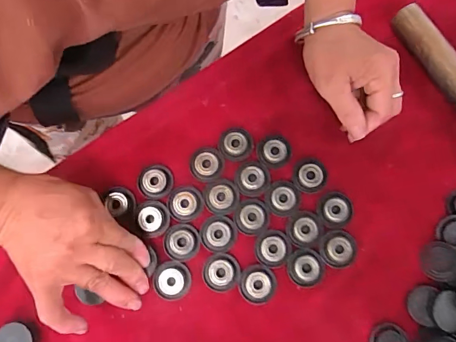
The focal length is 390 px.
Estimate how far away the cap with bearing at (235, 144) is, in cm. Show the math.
Endpoints: (219, 144), (252, 144)
Physical size ≈ 3.2 cm
Size in pixels = 252 - 219 = 33 px
Distance from the camera = focal length · physical size / size in pixels = 390 · 3.2 / 33 = 37.8 cm
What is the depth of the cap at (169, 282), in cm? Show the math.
Endpoints: (171, 261), (171, 300)
Physical size ≈ 3.4 cm
Size in pixels = 300 - 261 = 39 px
Distance from the camera = focal length · physical size / size in pixels = 390 · 3.4 / 39 = 34.0 cm
